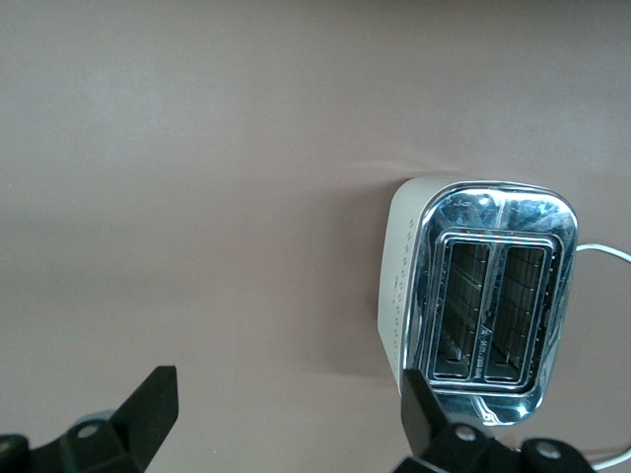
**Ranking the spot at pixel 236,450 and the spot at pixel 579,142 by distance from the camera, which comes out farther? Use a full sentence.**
Of the spot at pixel 236,450 and the spot at pixel 579,142, the one with the larger depth is the spot at pixel 236,450.

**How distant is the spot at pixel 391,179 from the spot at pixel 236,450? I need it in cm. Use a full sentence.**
Measured in 3D, the distance from the spot at pixel 236,450 to the spot at pixel 391,179 is 48.5 cm.

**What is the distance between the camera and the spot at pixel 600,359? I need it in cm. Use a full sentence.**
The spot at pixel 600,359 lies at roughly 57.0 cm from the camera.

